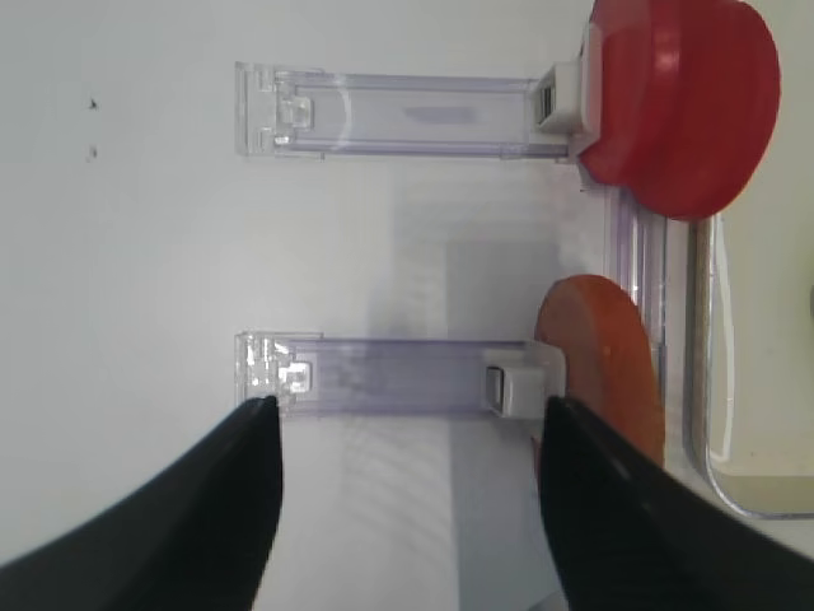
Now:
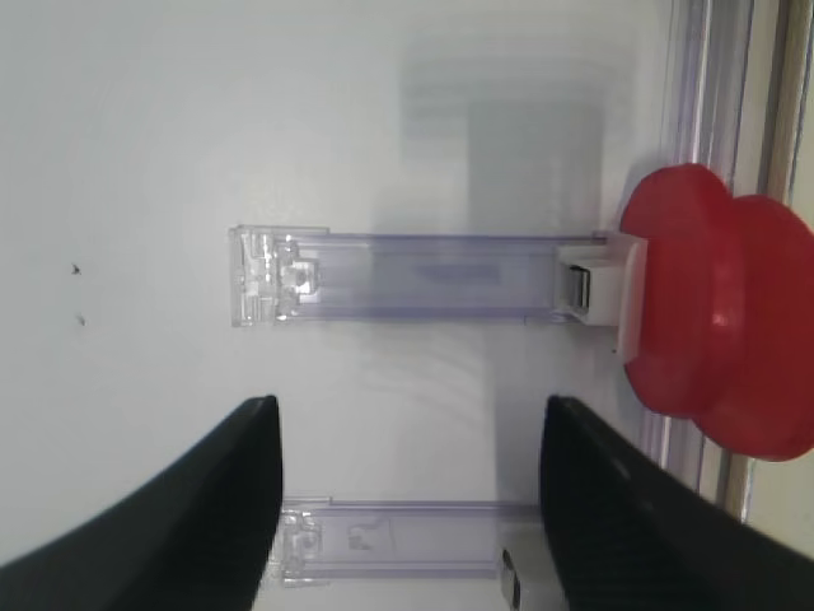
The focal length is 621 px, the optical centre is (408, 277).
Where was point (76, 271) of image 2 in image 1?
[93, 106]
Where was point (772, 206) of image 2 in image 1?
out of view
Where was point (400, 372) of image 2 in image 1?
[387, 206]
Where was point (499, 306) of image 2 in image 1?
[477, 144]
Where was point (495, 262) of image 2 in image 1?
[473, 104]
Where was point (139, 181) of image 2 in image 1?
[155, 22]
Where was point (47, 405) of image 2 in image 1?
[52, 233]
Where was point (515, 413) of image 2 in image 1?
[494, 246]
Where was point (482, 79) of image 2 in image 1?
out of view
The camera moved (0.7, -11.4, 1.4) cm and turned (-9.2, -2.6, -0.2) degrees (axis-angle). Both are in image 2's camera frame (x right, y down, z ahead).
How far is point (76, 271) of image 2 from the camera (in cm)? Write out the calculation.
Match in image 1: (93, 106)
Lens distortion: small
Without the rotation = (93, 106) rotated by (9.2, 2.6, 0.2) degrees = (111, -3)
Parallax in y = -3 - 271 = -274 px
Pixels from centre = -3 - 277 = -280 px
Depth = (focal length * move down - pixels from centre * move ahead) / parallax = (621 * (-11.4) - (-280) * 1.4) / (-274) = (-7079.4 - (-392)) / (-274) = -6687.4 / (-274) = 24.4 cm
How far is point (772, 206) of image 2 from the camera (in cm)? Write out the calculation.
Match in image 1: out of view, so can't triangulate
Estimated depth ~ 19.0 cm
